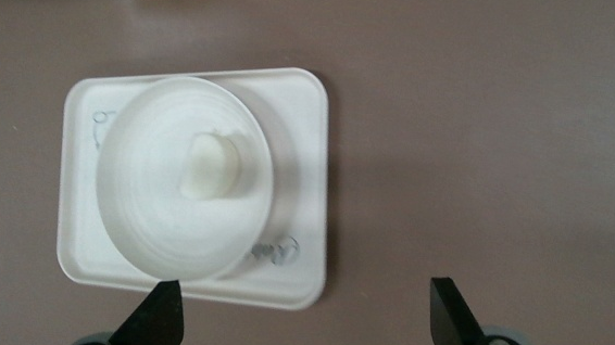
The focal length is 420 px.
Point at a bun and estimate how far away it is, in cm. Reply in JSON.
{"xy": [209, 167], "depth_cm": 40.5}
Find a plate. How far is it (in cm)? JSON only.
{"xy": [142, 197], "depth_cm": 43.6}
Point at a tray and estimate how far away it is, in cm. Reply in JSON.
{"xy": [306, 186], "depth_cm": 38.7}
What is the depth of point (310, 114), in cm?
39.0
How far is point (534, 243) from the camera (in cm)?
33.6
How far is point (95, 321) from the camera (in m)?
0.449
